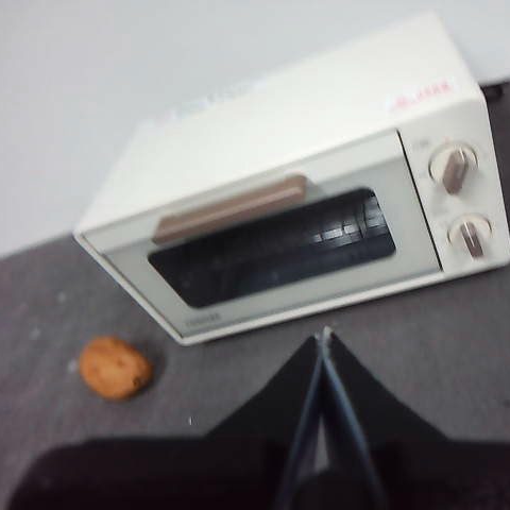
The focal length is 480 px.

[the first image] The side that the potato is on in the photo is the left.
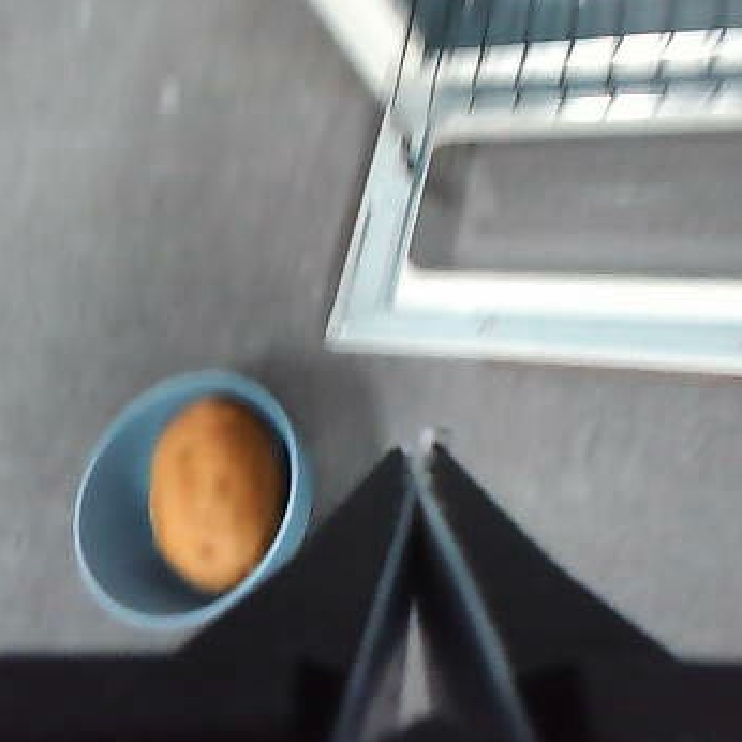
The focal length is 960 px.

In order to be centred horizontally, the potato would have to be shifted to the right.
